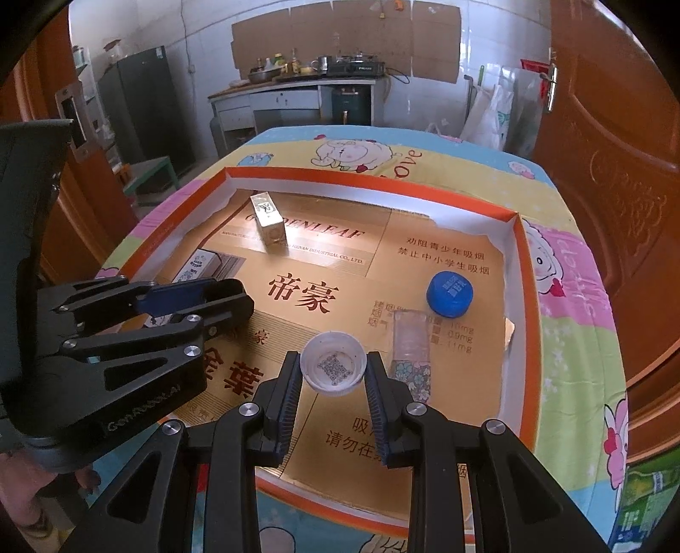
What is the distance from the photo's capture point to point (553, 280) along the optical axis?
170mm

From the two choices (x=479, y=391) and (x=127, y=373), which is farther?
(x=479, y=391)

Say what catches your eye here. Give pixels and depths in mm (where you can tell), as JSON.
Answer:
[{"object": "green stool", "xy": [148, 170], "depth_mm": 1093}, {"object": "dark fridge", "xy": [144, 111], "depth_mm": 1451}, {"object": "white bottle cap", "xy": [333, 363], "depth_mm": 117}, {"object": "clear flat case", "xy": [411, 353]}, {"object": "tray", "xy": [527, 272], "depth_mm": 142}]

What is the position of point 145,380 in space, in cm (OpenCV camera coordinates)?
(-6.2, 2.9, 6.6)

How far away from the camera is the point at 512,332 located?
0.139m

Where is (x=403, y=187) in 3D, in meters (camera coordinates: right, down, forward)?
(0.057, -0.088, 0.204)

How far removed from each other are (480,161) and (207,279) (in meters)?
0.383

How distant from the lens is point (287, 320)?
0.162 m

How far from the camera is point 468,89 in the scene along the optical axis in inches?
48.91

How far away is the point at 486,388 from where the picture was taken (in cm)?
12.5

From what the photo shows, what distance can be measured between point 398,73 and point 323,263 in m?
1.936

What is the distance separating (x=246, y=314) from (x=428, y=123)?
2.008m

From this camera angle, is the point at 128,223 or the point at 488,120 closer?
the point at 128,223

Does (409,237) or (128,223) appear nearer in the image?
(409,237)

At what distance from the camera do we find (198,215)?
0.774ft

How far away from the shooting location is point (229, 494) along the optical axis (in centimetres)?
4.2

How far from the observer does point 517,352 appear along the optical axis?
12.7 centimetres

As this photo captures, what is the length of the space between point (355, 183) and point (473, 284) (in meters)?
0.131
